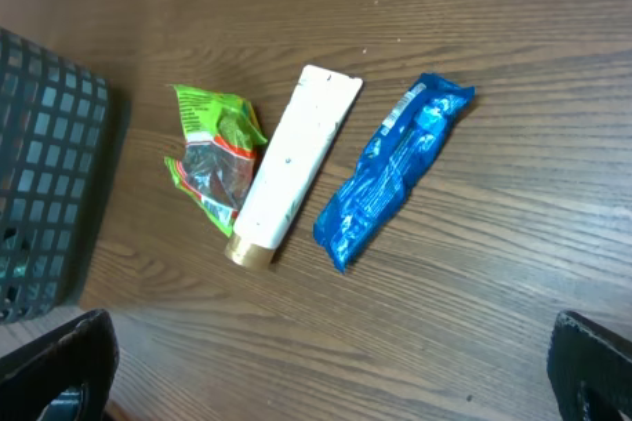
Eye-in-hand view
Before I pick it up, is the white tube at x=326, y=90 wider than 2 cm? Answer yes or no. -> yes
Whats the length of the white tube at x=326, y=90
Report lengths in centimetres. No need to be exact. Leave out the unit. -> 22
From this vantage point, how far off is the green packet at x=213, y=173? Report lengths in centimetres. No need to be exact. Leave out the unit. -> 49
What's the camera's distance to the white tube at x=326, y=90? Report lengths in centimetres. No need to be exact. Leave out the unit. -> 45
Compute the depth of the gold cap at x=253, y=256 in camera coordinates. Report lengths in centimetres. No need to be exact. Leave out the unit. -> 44
